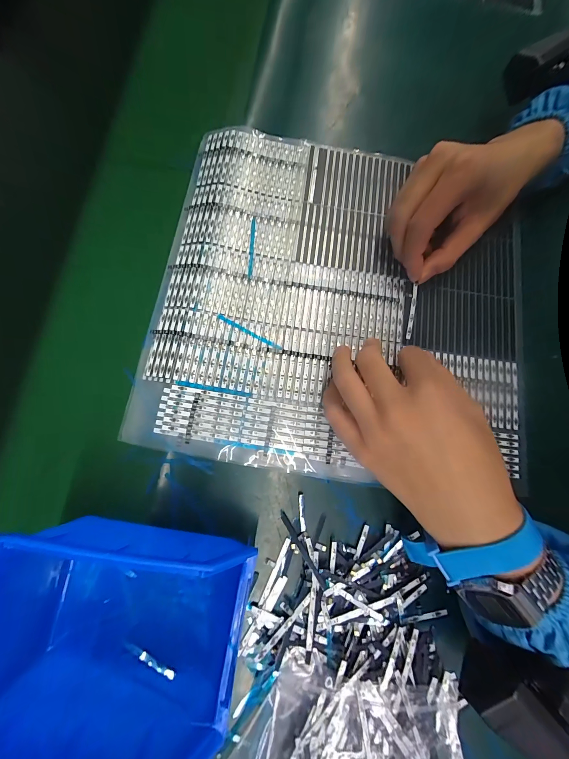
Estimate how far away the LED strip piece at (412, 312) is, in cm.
25.1
